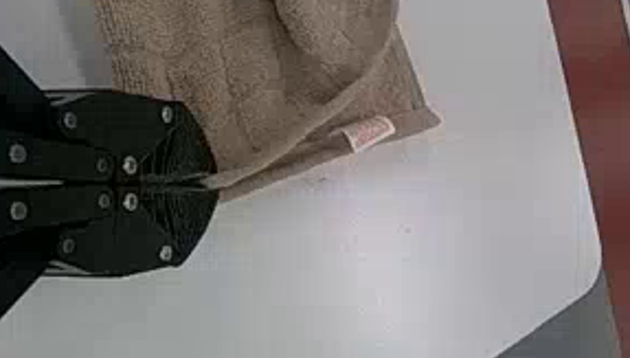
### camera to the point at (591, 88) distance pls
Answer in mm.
2070 millimeters

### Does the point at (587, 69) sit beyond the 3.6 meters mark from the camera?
No

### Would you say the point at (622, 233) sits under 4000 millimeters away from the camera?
Yes

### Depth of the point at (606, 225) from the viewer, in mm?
1986 millimeters

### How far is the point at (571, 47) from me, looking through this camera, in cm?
200.9 centimeters

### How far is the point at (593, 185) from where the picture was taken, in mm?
1961 millimeters

